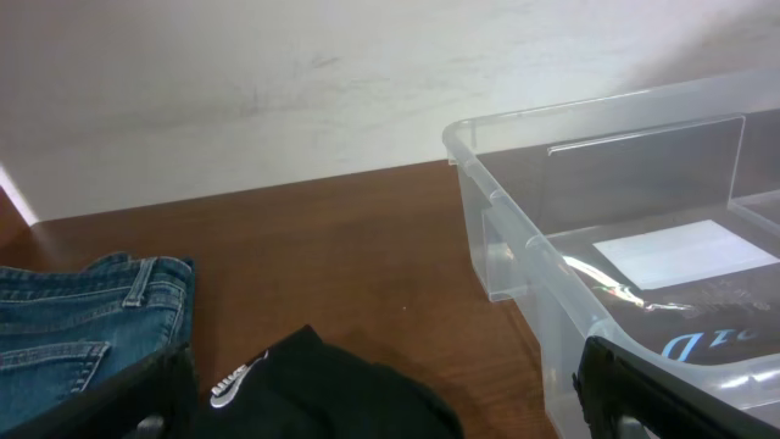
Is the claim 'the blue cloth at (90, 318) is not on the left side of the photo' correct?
no
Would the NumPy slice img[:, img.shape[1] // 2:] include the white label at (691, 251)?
yes
